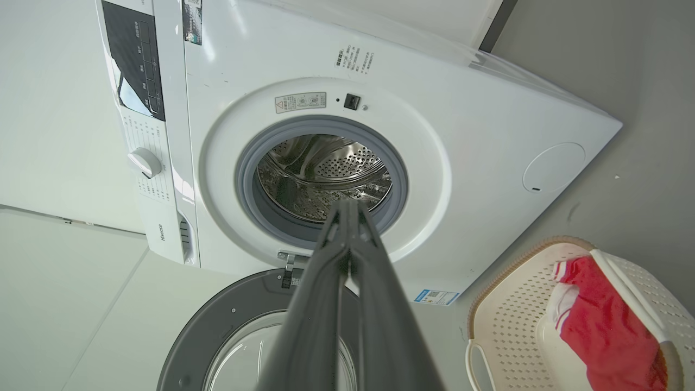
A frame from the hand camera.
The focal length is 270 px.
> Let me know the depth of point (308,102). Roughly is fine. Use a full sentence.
The range from the camera to point (308,102) is 43 cm.
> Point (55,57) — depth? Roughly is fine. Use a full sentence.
In camera coordinates, point (55,57) has a depth of 90 cm.
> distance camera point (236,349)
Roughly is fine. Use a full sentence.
Point (236,349) has a depth from the camera of 53 cm.
